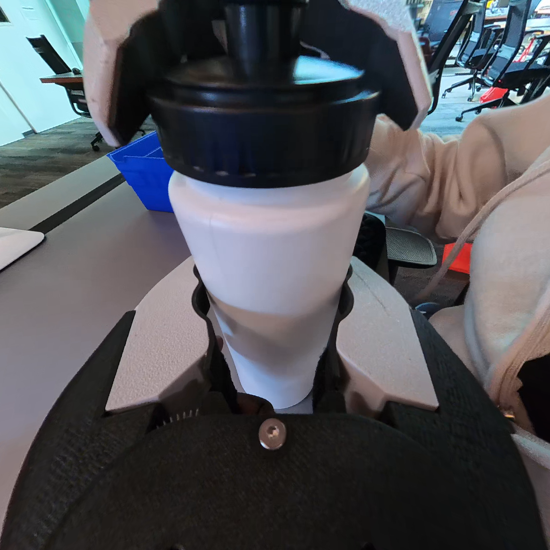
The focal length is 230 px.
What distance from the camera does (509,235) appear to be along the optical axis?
168mm

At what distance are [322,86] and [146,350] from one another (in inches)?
3.32

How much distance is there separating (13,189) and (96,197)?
9.407 ft

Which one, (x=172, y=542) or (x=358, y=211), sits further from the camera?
(x=358, y=211)

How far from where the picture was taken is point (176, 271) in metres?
0.110

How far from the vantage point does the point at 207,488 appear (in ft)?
0.138

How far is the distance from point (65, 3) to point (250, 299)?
628.4 cm

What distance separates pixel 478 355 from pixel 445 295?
116.4 cm

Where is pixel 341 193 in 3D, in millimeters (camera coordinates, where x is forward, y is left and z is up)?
(65, -19, 23)

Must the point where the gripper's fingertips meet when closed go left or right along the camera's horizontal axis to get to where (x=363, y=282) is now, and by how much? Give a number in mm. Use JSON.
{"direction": "right", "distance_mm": 40}

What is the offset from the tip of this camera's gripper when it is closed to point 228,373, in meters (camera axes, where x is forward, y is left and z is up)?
(0.065, 0.041, -0.099)

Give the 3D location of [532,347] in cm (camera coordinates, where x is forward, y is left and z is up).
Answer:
(13.3, -14.8, -4.2)

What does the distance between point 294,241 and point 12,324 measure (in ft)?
1.265

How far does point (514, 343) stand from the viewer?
14.1cm

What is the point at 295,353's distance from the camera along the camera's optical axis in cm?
11.4

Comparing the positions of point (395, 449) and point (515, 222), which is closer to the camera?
point (395, 449)

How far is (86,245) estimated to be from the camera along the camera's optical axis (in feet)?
1.231

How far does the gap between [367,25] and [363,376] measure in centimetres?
10.1

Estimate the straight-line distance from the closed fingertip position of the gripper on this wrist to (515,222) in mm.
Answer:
180

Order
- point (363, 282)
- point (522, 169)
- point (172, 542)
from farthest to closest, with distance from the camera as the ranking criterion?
point (522, 169) > point (363, 282) > point (172, 542)

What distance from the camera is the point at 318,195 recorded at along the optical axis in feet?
0.204

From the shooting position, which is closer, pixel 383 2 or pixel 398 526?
pixel 398 526

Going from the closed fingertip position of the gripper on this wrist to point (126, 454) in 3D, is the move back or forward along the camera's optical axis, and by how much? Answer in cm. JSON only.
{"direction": "back", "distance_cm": 9.7}

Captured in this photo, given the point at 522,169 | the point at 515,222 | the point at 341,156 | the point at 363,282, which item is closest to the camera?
the point at 341,156

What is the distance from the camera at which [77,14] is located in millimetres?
3586

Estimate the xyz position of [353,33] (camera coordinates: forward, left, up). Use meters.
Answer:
(0.073, -0.025, 0.076)

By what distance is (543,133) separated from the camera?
0.661 ft
